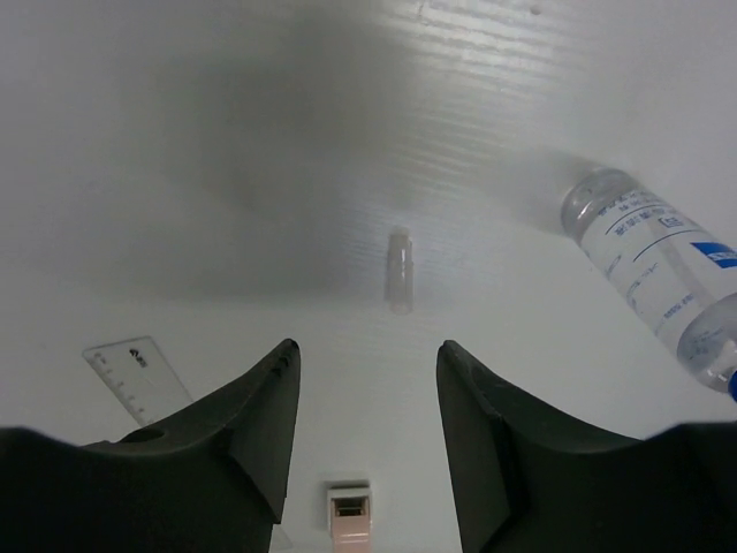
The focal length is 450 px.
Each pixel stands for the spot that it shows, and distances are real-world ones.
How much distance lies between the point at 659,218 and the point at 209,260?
0.164m

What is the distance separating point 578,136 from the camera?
0.167 m

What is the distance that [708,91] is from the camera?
162mm

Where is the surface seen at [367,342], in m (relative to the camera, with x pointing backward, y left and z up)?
(-0.216, 0.003, -0.030)

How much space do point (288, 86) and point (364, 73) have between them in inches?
1.00

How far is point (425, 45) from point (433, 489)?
262 mm

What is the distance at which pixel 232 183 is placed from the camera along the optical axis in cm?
16.5

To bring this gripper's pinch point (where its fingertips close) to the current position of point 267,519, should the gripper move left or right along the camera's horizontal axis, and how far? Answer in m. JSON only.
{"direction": "left", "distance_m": 0.021}

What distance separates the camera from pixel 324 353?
0.218 meters

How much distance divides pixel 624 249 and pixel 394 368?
0.121 metres

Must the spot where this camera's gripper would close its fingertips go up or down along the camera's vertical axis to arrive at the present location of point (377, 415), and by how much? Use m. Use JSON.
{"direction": "down", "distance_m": 0.051}

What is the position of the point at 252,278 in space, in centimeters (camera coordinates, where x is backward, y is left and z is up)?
(-18.9, 5.1, 0.1)

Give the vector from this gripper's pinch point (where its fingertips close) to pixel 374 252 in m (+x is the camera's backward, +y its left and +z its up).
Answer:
(-0.039, -0.002, 0.034)

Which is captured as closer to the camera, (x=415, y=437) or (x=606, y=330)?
(x=606, y=330)

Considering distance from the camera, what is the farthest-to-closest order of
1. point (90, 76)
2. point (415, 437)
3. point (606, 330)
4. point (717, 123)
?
point (415, 437)
point (606, 330)
point (717, 123)
point (90, 76)

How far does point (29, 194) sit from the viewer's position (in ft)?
0.527

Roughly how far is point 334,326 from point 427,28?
12.6 centimetres

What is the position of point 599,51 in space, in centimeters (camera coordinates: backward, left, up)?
(-15.0, -7.6, 7.7)

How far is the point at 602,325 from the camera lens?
0.224 metres

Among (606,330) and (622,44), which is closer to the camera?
(622,44)

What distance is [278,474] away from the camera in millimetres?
108

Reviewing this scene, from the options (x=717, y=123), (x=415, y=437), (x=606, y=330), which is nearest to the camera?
(x=717, y=123)

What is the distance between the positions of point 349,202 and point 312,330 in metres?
0.066

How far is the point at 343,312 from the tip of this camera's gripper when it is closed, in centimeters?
5.7

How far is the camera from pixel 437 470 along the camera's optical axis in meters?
0.283

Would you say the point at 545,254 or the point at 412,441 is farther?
the point at 412,441

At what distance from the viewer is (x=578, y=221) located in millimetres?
174
